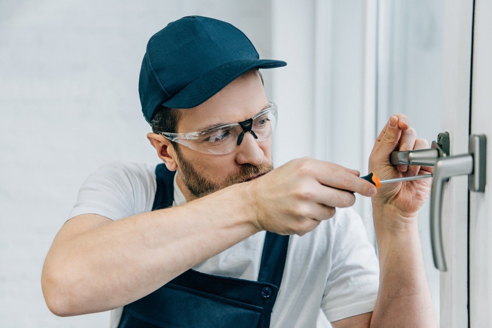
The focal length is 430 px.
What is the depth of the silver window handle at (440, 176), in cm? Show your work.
Endpoints: (442, 132), (442, 271)
Physical size: about 17.5 cm
Apparent size = 271 - 132 = 139 px
Distance = focal length * physical size / apparent size = 430 * 17.5 / 139 = 54.1 cm
